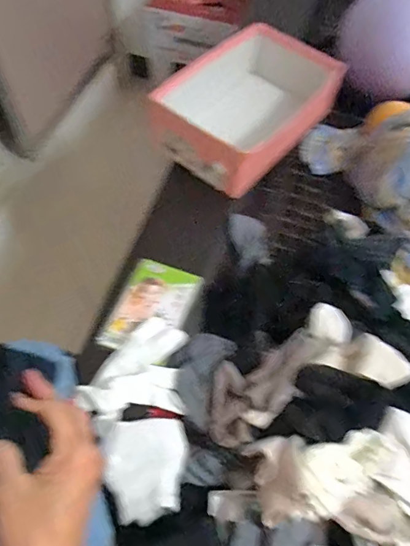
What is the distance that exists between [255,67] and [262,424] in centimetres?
58.6

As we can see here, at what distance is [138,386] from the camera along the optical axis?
475 millimetres

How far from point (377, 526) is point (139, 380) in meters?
0.291

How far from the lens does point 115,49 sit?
1377mm

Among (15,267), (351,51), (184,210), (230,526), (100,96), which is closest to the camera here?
(230,526)

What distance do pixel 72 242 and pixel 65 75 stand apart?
64.8 centimetres

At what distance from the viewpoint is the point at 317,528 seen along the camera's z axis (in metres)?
0.448

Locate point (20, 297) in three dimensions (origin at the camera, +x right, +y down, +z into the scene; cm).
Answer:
(-52.8, 7.1, 119.0)

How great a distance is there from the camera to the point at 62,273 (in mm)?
1220

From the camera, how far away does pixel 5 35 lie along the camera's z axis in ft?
3.857

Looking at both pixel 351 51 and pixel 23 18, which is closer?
pixel 351 51

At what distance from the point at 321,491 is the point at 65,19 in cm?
143.9

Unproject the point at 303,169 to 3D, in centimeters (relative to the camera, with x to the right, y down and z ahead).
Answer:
(17.4, -18.3, 73.2)

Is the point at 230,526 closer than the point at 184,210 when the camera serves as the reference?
Yes

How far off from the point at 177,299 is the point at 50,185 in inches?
33.82

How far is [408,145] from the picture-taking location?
63.3 centimetres

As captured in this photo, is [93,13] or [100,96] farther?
[100,96]

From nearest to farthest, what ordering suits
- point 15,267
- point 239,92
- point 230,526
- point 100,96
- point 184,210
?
point 230,526 → point 184,210 → point 239,92 → point 15,267 → point 100,96

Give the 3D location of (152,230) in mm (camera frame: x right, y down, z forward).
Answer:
(-78, -63, 618)

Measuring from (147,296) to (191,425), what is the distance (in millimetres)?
169

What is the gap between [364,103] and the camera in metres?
0.862

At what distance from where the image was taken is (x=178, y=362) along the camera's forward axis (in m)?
0.507

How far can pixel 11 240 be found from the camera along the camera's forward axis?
1194 millimetres
